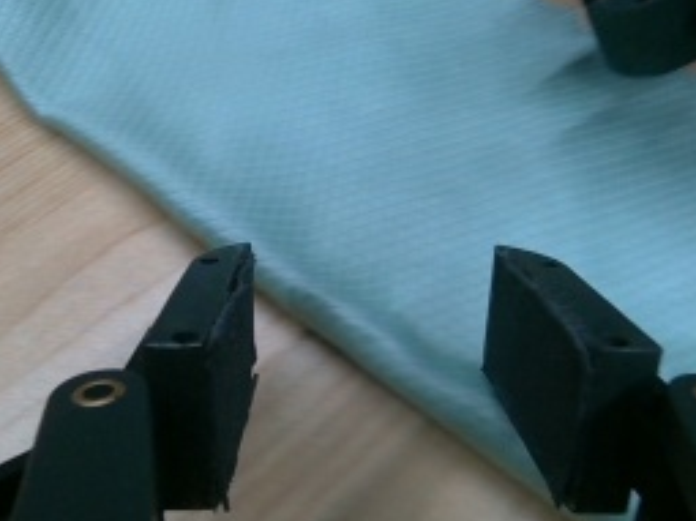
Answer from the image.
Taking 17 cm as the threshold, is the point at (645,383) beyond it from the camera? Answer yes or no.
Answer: no
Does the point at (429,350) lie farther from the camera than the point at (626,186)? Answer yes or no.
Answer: no
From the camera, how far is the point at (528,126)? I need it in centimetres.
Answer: 15.1
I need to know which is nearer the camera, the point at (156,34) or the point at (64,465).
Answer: point at (64,465)
